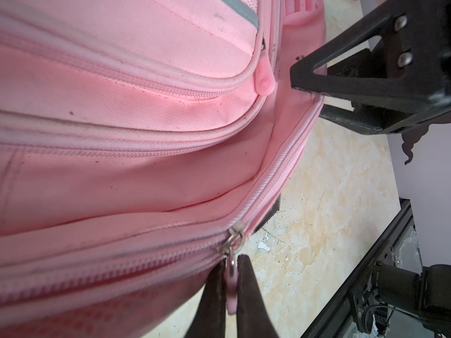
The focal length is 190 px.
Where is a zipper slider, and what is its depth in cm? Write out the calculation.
Location: (265, 79)
Opposite edges: (264, 39), (265, 95)
Size in the image = sqrt((265 - 264)**2 + (95 - 39)**2) = 56 px
Physical size ~ 4.2 cm
Depth = focal length * physical size / size in the image = 190 * 4.2 / 56 = 14.2 cm
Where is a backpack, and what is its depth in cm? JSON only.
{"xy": [133, 121], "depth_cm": 8.8}
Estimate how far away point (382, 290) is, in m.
0.351
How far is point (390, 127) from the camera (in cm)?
14.4
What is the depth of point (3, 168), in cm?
6.8
